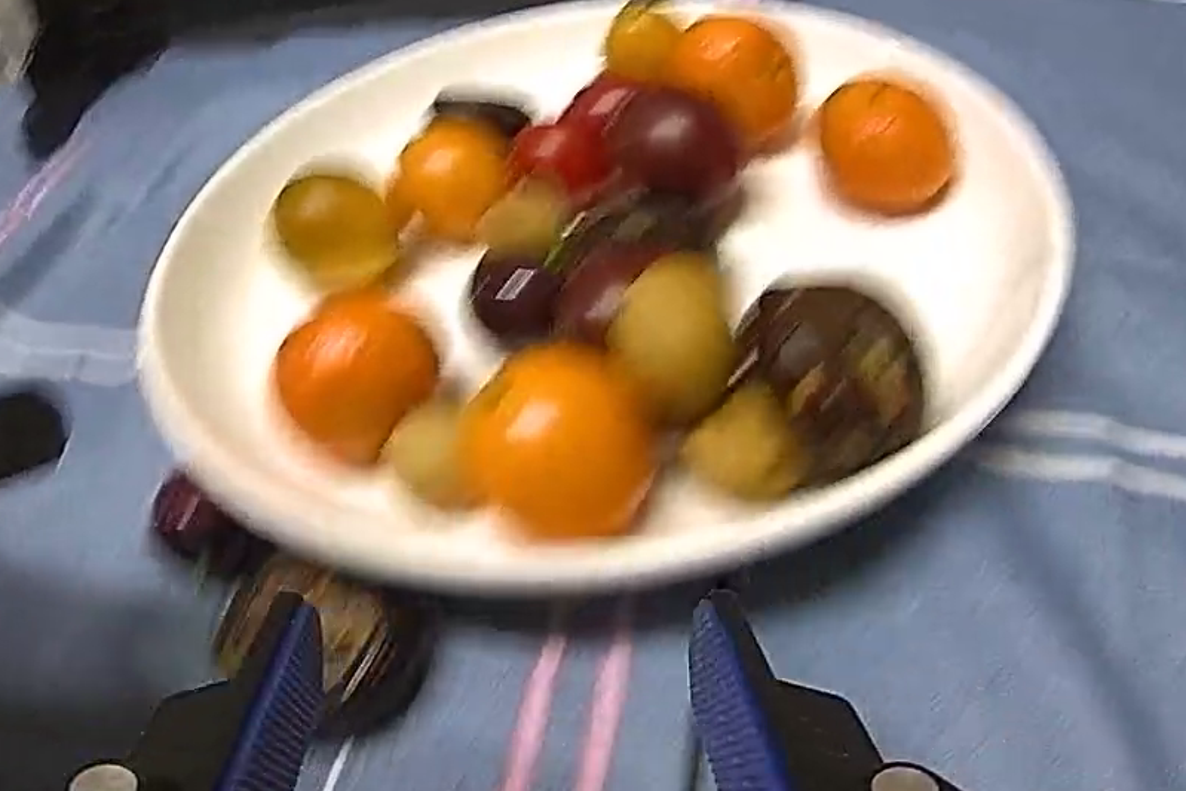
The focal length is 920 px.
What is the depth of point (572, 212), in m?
0.262
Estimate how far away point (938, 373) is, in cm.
20.2
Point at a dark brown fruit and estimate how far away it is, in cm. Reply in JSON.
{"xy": [837, 353], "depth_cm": 15.8}
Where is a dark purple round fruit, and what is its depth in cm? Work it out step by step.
Pixel: (671, 138)
Opposite edges: (609, 126), (741, 159)
Apparent size = sqrt((741 - 609)^2 + (159 - 126)^2) = 136 px
Real size ≈ 3.9 cm
Distance from the camera = focal length * real size / apparent size = 920 * 3.9 / 136 = 26.4 cm
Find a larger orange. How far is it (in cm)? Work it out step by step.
Pixel: (557, 440)
Opposite edges: (460, 441), (653, 441)
Apparent size = 653 - 460 = 193 px
Real size ≈ 3.7 cm
Distance from the camera = focal length * real size / apparent size = 920 * 3.7 / 193 = 17.6 cm
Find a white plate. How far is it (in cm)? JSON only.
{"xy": [977, 273], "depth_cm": 21.8}
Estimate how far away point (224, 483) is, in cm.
18.6
